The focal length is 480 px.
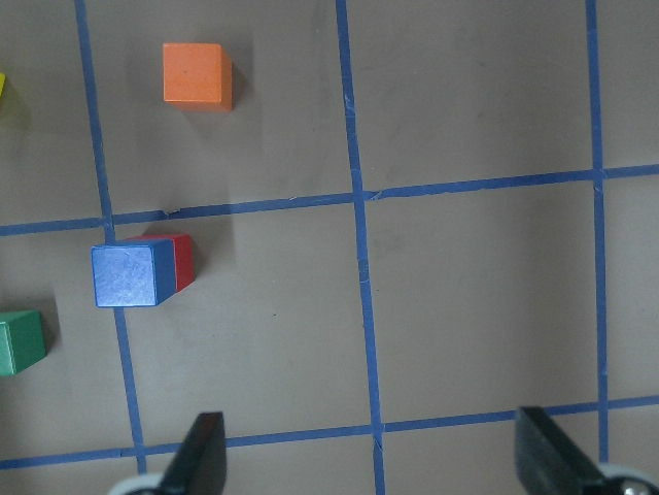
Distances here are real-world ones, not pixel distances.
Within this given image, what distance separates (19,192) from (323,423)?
37.6cm

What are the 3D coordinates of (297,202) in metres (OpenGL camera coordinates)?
(-0.034, 0.044, -0.466)

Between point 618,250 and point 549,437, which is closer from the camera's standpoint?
point 549,437

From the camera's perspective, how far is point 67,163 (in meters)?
0.457

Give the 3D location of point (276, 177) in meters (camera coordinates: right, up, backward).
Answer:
(-0.053, 0.067, -0.463)

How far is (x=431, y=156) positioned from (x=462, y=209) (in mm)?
60

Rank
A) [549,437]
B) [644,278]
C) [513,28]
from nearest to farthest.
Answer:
1. [549,437]
2. [513,28]
3. [644,278]

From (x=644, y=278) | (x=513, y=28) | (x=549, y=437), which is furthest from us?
(x=644, y=278)

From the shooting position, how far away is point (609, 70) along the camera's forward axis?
0.457 m

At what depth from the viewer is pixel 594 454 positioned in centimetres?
50.0

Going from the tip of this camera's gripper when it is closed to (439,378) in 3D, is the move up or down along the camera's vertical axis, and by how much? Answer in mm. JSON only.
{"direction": "down", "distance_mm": 76}

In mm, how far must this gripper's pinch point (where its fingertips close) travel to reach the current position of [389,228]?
322

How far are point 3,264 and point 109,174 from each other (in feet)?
0.456

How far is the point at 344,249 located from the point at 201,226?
0.464 ft

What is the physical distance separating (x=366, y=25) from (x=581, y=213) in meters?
0.277

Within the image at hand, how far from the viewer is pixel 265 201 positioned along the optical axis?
46.5cm

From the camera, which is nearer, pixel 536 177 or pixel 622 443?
pixel 536 177

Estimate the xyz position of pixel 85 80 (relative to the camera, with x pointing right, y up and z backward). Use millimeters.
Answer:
(-231, 156, -449)

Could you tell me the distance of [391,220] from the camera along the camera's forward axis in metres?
0.469

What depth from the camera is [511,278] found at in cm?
47.8

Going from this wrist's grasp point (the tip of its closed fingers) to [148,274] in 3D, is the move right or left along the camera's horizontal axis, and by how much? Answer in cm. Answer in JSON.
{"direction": "left", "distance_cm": 15.3}

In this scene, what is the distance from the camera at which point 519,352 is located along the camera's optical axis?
0.487 meters

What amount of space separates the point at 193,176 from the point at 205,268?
90 millimetres

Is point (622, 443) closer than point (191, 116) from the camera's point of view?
No

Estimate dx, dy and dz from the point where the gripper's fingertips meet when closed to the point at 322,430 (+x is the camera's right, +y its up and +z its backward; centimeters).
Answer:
(-2.1, -13.0, -33.2)

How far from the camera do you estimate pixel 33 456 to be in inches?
19.27

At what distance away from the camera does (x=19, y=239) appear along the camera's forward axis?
46.5 centimetres
